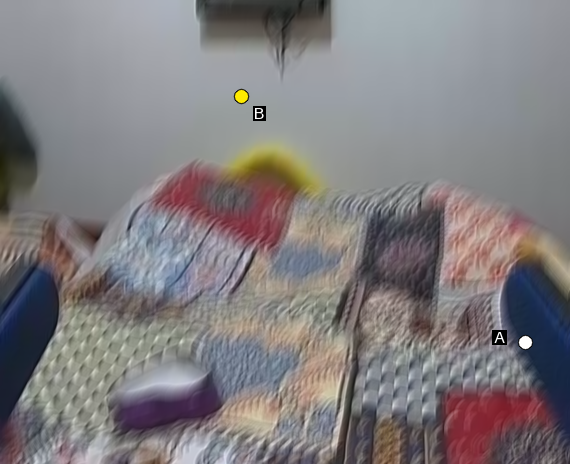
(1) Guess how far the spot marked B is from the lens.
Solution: 5.5 ft
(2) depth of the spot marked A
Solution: 0.4 ft
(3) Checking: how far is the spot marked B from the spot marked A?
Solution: 5.4 ft
